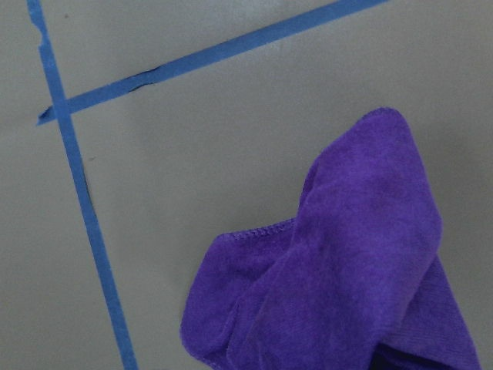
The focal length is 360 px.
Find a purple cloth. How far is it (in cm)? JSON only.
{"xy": [336, 287], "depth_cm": 13.7}
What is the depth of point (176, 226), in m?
0.223
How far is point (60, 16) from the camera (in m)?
0.233
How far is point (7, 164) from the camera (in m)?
0.240
